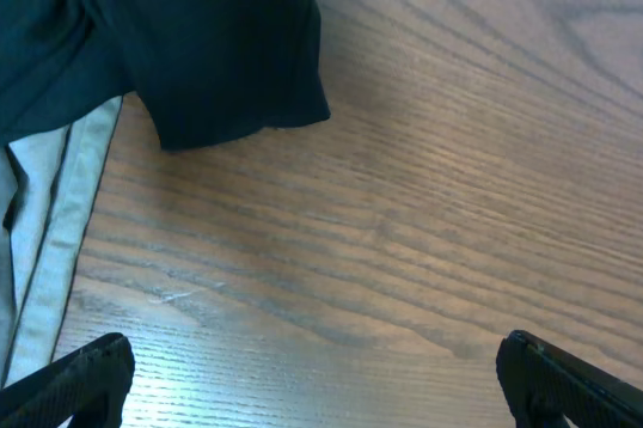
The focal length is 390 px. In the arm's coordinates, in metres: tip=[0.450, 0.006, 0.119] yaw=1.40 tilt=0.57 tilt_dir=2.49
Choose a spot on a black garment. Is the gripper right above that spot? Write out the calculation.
Black garment: pixel (36, 57)
Spot straight below the gripper: (251, 285)
Offset right in the image ~ -0.095 m
Offset up in the image ~ 0.102 m
Image right, in the arm's axes = (cos(yaw), sin(yaw)) = (cos(1.40), sin(1.40)) = (0.170, 0.985)
Image up, in the arm's axes = (-sin(yaw), cos(yaw)) = (-0.985, 0.170)
Move = offset right * image right + offset up * image up = -0.095 * (0.170, 0.985) + 0.102 * (-0.985, 0.170) = (-0.117, -0.076) m
New position = tip + move = (0.450, 0.006) + (-0.117, -0.076) = (0.333, -0.070) m
Length of the move = sqrt((-0.117)**2 + (-0.076)**2) = 0.140 m
Lined up (within 0.02 m)? 0.140 >= 0.02, so no
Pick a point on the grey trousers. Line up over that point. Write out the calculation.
Grey trousers: pixel (12, 201)
Spot straight below the gripper: (251, 285)
Offset right in the image ~ -0.108 m
Offset up in the image ~ 0.042 m
Image right, in the arm's axes = (cos(yaw), sin(yaw)) = (cos(1.40), sin(1.40)) = (0.170, 0.985)
Image up, in the arm's axes = (-sin(yaw), cos(yaw)) = (-0.985, 0.170)
Move = offset right * image right + offset up * image up = -0.108 * (0.170, 0.985) + 0.042 * (-0.985, 0.170) = (-0.060, -0.099) m
New position = tip + move = (0.450, 0.006) + (-0.060, -0.099) = (0.390, -0.093) m
Length of the move = sqrt((-0.060)**2 + (-0.099)**2) = 0.116 m
Already lined up (within 0.02 m)? 0.116 >= 0.02, so no
